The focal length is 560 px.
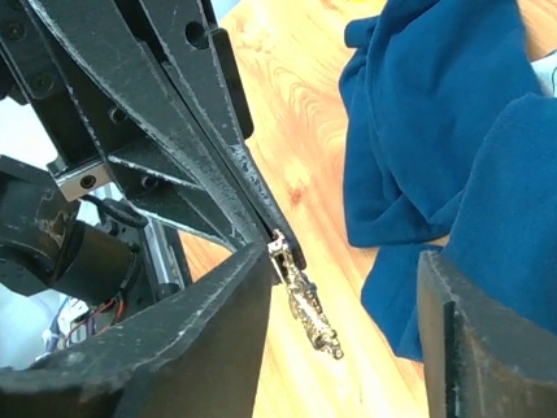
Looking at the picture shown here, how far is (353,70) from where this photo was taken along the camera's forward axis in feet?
1.513

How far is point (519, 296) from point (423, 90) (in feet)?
0.654

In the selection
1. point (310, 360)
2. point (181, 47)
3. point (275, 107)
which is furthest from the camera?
point (275, 107)

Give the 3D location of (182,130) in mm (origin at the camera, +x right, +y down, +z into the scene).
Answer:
(-28, -24, 175)

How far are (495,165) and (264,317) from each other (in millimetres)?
118

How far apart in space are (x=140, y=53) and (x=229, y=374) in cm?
10.6

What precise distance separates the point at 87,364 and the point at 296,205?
0.372 m

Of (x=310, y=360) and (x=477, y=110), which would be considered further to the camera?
(x=310, y=360)

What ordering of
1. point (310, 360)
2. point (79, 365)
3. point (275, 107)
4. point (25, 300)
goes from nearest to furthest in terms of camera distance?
1. point (79, 365)
2. point (310, 360)
3. point (275, 107)
4. point (25, 300)

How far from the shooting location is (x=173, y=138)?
17.5 cm

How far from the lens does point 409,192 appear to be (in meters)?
0.338

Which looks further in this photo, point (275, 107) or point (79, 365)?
point (275, 107)

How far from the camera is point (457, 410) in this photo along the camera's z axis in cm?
8.3

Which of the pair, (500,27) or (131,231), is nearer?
(500,27)

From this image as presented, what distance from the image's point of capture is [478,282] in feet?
0.716

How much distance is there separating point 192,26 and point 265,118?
350 millimetres

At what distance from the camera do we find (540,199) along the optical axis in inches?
7.15

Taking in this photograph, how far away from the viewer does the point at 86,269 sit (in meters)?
0.496

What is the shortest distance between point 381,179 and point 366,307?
0.292 feet

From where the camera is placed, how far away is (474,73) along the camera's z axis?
0.342 meters

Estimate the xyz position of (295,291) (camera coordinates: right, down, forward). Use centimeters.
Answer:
(0.6, 2.5, 17.0)

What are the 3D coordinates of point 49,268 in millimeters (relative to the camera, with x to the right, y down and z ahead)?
(-175, 46, 468)

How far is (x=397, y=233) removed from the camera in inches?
13.76
